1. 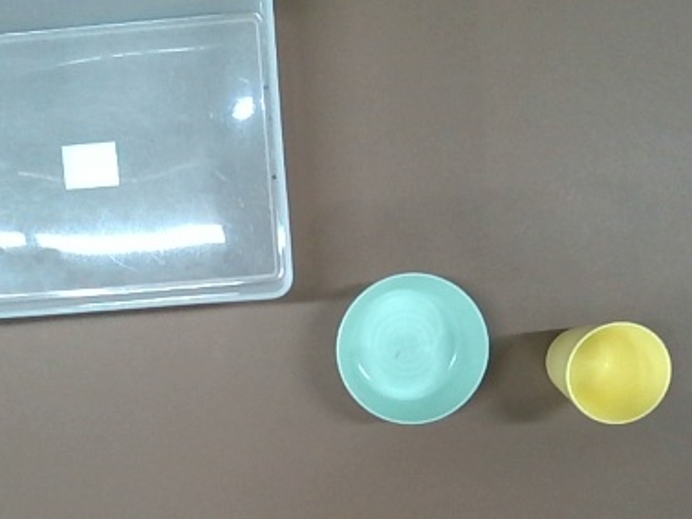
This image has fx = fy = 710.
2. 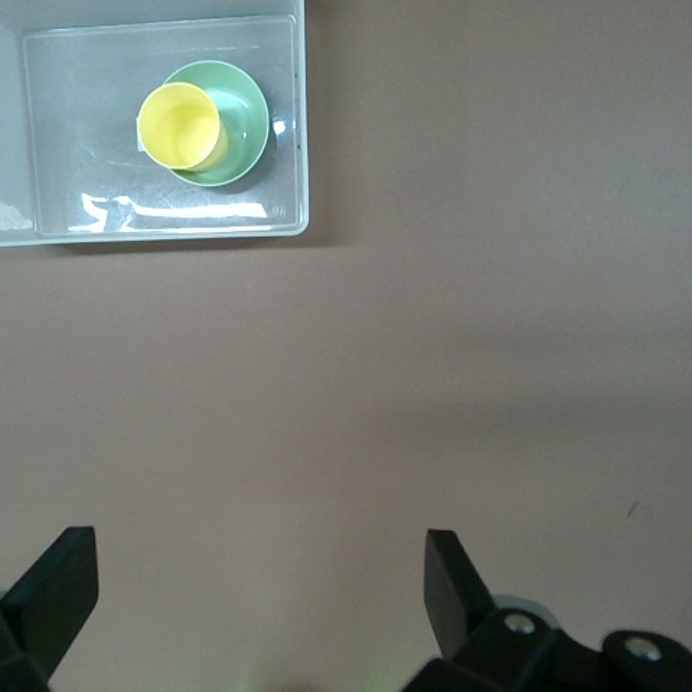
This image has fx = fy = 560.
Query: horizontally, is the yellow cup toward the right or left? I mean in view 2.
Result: left
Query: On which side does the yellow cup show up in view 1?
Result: right
